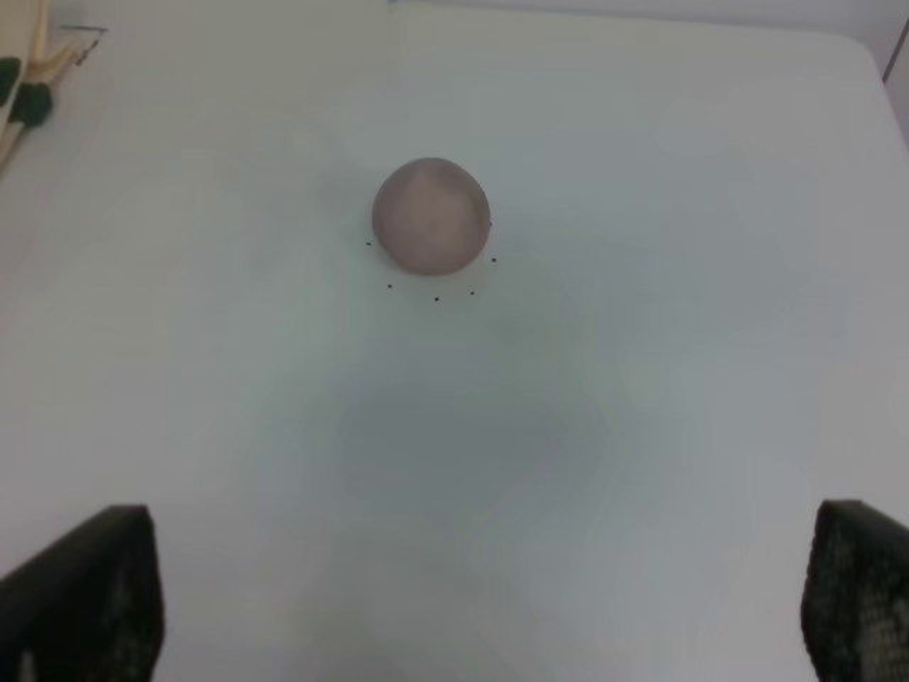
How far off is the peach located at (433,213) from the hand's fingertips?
It measures 0.362 metres.
